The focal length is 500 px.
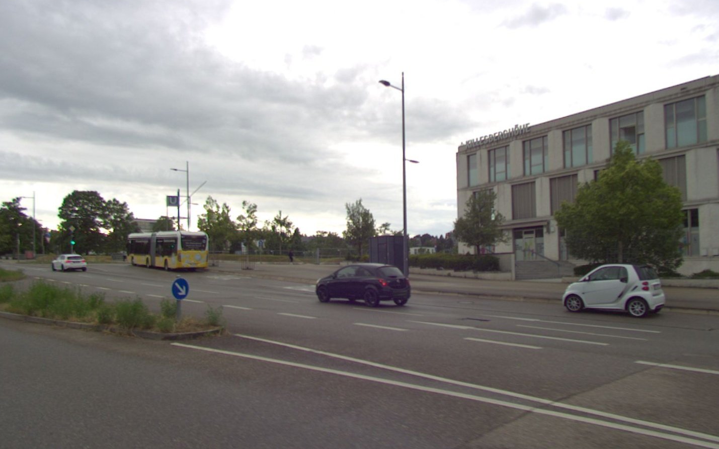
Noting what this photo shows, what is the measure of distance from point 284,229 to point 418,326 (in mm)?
57485

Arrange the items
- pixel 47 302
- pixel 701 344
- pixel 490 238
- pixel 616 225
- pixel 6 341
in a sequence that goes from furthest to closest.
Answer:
pixel 490 238
pixel 616 225
pixel 47 302
pixel 701 344
pixel 6 341

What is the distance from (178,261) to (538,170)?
3293 centimetres

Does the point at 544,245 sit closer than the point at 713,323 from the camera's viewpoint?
No

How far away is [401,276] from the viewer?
53.0 ft

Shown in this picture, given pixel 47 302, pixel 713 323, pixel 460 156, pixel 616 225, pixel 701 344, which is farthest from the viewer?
pixel 460 156

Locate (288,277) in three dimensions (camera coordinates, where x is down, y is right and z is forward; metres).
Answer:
(3.63, -5.02, 35.18)

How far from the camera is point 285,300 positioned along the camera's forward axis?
20.0 meters

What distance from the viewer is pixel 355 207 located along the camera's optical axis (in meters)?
45.9

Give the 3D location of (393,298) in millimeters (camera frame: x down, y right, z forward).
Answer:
(2340, 1096, 16102)

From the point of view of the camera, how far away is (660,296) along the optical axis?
15.0 metres

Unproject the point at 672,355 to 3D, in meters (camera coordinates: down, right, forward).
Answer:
(2.13, 5.23, 8.24)

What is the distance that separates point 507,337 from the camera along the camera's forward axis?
33.7 feet

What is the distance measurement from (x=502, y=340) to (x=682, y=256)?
20.7 metres

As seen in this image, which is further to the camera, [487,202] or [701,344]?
[487,202]

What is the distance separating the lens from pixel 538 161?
156ft

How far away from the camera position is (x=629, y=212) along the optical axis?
57.3ft

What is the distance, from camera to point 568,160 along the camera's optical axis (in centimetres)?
4469

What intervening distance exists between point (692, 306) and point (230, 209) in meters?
59.9

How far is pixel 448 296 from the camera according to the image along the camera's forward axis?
21552 millimetres

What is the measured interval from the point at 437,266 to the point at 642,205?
2048 cm

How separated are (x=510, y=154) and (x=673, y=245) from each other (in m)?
25.1

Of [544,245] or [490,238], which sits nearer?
[490,238]
